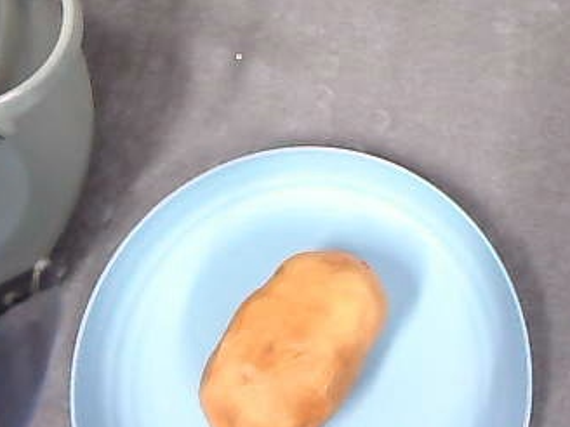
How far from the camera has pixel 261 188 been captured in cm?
38.7

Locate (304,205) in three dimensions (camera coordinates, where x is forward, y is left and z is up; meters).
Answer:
(0.387, -0.010, 0.004)

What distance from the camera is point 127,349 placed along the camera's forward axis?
0.376 metres

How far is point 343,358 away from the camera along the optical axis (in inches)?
12.59

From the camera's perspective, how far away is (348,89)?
41.4 centimetres

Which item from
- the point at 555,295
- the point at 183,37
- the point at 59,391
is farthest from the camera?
the point at 183,37

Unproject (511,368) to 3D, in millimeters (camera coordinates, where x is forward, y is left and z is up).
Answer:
(339, -97, -66)

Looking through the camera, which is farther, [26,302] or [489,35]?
[489,35]

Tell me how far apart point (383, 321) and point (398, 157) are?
98 mm

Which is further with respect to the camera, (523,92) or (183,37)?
(183,37)

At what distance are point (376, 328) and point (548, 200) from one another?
114mm

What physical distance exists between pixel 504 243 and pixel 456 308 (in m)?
0.040

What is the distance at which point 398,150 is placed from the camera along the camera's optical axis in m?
0.398

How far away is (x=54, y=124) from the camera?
0.355 m

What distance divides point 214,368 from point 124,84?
0.188 m

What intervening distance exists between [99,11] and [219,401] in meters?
0.252

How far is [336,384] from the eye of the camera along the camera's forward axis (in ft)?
1.049

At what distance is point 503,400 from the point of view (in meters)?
0.340

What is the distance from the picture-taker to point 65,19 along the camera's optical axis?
12.16 inches

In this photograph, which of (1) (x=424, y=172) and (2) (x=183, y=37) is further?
(2) (x=183, y=37)

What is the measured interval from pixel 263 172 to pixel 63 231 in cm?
11.1

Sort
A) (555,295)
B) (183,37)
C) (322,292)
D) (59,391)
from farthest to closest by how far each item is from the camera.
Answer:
1. (183,37)
2. (59,391)
3. (555,295)
4. (322,292)

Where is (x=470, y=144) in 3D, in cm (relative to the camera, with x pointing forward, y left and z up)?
(39.2, -9.4, 3.5)
